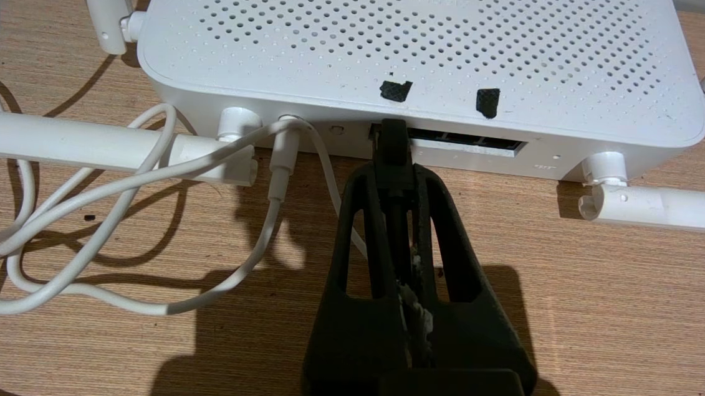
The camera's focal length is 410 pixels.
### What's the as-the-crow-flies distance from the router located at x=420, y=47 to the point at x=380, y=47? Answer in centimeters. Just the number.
1.4

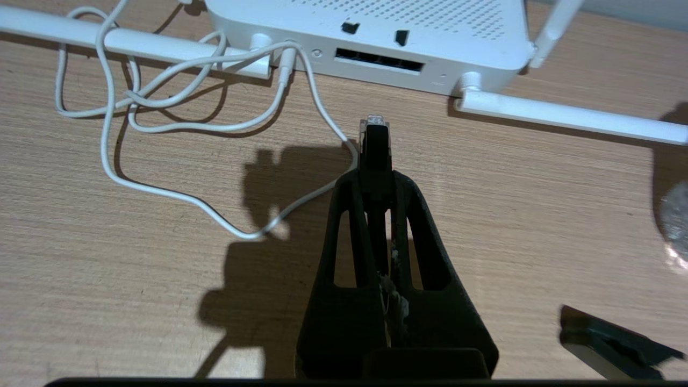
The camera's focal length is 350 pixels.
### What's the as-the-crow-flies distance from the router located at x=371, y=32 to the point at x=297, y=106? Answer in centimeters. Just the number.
6.2

